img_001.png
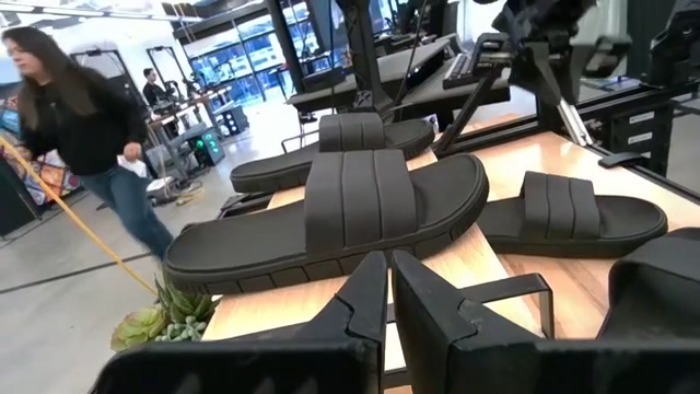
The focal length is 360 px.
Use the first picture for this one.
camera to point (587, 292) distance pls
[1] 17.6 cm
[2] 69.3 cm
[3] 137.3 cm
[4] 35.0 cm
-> 4
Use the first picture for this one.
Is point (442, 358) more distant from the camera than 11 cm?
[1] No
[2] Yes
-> 1
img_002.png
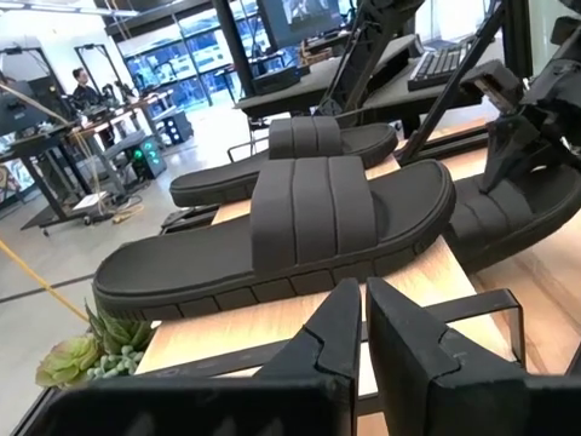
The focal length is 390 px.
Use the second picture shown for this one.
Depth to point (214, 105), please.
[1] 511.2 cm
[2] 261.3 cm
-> 1
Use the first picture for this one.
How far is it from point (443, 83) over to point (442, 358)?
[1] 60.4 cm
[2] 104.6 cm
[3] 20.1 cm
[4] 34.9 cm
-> 2
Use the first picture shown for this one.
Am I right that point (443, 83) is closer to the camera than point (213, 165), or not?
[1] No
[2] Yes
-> 2
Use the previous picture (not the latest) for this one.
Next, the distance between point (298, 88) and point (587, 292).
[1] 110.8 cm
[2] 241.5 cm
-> 1
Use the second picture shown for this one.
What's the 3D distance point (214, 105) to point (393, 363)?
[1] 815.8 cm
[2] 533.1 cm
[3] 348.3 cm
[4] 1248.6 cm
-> 2
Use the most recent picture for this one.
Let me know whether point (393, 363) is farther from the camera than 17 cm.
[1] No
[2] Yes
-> 1
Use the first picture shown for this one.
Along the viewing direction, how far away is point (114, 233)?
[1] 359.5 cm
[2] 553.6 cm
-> 1
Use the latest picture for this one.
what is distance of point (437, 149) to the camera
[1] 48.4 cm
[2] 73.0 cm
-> 2
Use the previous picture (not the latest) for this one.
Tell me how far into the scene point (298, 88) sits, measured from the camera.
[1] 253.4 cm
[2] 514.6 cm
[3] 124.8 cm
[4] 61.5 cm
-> 3
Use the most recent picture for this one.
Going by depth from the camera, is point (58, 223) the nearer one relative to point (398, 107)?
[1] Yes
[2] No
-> 2
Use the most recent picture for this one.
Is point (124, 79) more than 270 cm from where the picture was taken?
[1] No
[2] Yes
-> 2
